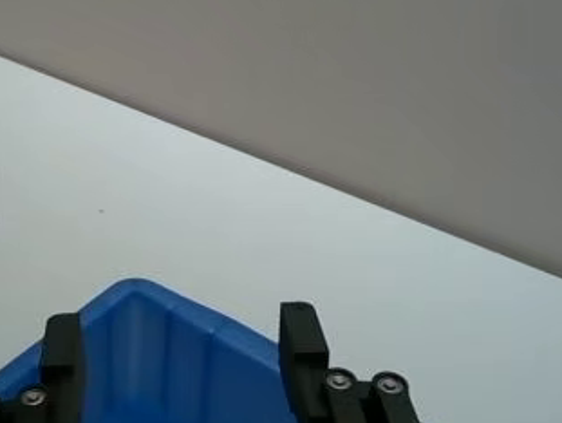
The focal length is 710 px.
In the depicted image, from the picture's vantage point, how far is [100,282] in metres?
0.44

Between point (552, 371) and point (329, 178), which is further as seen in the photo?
point (329, 178)

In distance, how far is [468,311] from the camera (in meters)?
0.46

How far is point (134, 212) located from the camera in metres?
0.50

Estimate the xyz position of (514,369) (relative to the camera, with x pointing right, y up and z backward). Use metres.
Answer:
(0.127, -0.087, -0.429)

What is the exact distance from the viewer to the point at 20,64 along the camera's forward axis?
2.245 feet

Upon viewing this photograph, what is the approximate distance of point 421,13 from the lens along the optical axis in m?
0.47

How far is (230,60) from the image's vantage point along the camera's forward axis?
564mm

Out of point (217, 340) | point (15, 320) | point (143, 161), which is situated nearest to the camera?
point (217, 340)

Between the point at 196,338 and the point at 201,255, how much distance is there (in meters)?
0.15

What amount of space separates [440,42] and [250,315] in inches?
8.45

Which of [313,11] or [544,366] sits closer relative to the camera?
[544,366]

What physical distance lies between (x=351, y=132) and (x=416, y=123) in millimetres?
50

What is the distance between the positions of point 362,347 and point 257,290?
0.236ft

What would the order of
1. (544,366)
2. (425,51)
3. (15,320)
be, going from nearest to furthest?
(15,320), (544,366), (425,51)

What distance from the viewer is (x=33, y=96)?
613 mm

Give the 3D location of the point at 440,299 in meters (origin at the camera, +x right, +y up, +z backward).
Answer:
(0.096, -0.053, -0.468)

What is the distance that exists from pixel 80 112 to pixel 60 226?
0.16 metres

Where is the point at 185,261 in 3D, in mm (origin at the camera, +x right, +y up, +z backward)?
(-63, -32, -466)

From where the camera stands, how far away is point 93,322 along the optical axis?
30.8 centimetres

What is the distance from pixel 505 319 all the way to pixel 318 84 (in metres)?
0.20

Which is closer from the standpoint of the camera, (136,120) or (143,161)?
(143,161)

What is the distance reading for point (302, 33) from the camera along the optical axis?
20.57 inches
